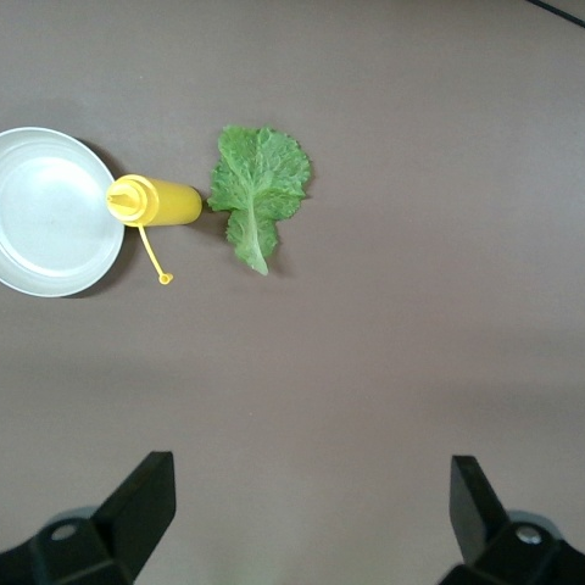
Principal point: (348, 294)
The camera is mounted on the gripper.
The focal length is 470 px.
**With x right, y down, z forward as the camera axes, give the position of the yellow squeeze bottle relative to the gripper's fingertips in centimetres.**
(-17.7, -14.4, 26.1)

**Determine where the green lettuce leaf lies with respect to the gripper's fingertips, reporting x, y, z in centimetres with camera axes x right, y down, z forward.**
(-8.9, -20.4, 38.6)

